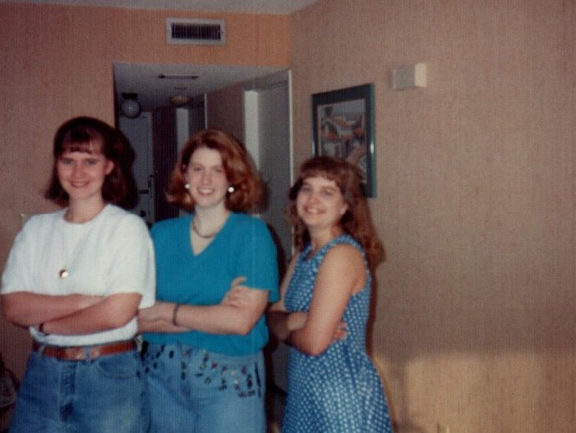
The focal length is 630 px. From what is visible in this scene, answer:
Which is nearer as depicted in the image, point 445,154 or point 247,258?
point 247,258

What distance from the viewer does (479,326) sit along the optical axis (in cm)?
262

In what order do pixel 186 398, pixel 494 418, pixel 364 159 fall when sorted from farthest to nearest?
pixel 364 159
pixel 494 418
pixel 186 398

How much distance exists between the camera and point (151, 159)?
747 cm

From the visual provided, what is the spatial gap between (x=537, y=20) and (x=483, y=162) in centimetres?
57

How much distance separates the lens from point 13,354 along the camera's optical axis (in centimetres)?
360

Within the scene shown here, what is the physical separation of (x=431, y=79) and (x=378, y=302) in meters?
1.19

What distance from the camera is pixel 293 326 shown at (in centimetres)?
188

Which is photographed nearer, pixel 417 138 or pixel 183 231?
pixel 183 231

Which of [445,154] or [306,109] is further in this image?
[306,109]

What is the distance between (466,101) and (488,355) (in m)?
1.05

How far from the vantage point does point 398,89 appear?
10.1 feet

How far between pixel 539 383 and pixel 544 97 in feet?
3.48

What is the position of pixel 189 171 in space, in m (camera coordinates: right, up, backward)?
(-0.29, 0.13, -1.83)

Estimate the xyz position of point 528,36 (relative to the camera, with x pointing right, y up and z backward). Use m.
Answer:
(0.89, 0.66, -2.34)

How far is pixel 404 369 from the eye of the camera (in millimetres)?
3123

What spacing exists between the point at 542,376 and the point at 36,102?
2.96 metres

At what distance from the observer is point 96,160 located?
1.70 metres

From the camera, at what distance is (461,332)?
8.95 feet

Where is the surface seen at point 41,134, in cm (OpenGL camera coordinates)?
(-141, 47, -361)

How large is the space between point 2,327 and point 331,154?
2122mm

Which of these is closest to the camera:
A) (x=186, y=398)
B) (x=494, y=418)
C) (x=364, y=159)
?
(x=186, y=398)

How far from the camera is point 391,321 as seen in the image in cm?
324
